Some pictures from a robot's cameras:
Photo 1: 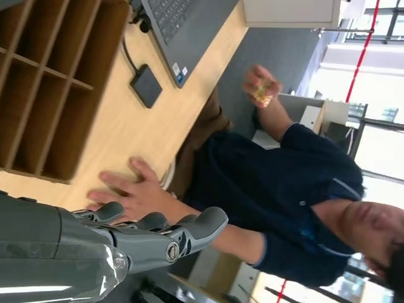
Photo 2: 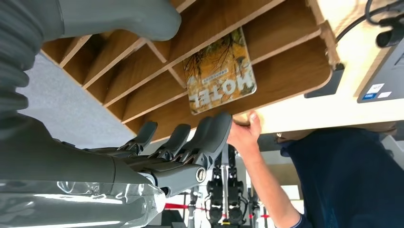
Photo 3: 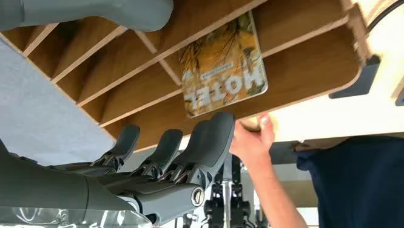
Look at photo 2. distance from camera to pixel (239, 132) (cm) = 43.0
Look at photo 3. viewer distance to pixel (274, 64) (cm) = 16.4
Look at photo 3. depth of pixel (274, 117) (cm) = 42.1
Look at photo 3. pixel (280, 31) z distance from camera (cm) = 13.8
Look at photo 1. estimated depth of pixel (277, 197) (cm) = 67.5
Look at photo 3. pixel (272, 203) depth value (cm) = 47.8
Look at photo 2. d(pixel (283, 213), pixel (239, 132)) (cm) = 24.5
